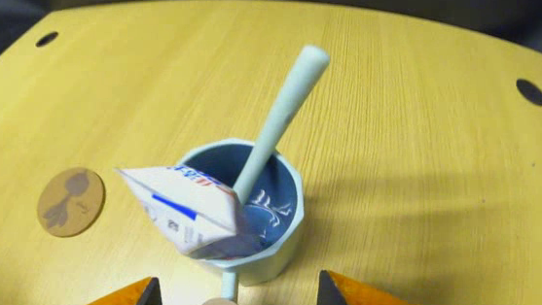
Looking at this photo, what's the depth of the point at (142, 86)? Use centimeters. Roughly is fine. Tell me briefly.
Roughly 37 cm.
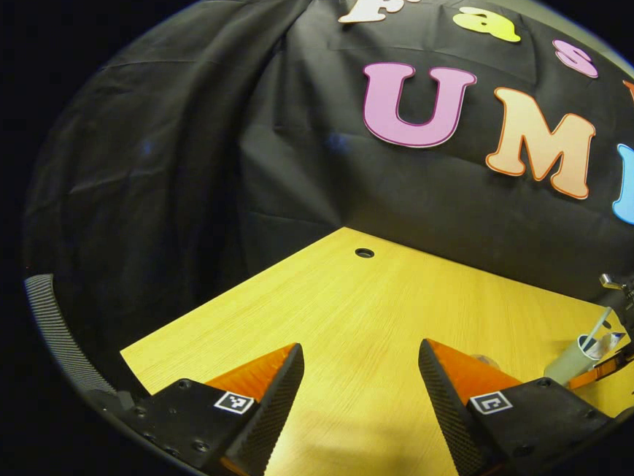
Looking at this photo, what's the depth of the point at (438, 140)? Use centimeters. Roughly is fine. Tell me briefly.
Roughly 49 cm.
